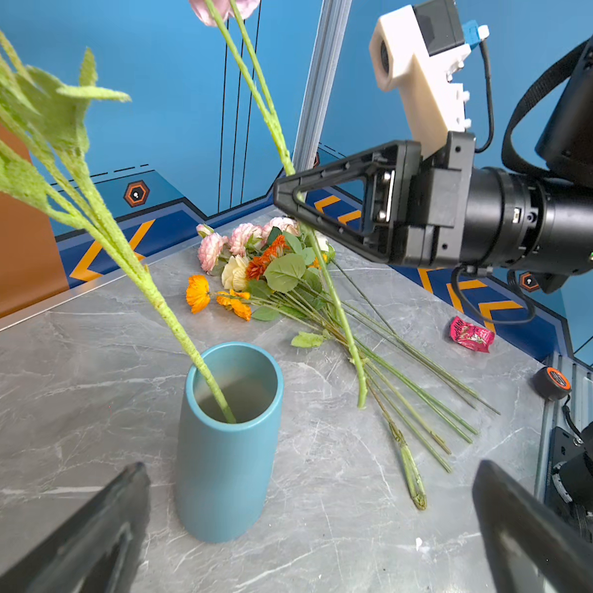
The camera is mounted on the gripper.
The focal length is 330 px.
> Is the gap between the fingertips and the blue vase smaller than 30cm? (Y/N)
Y
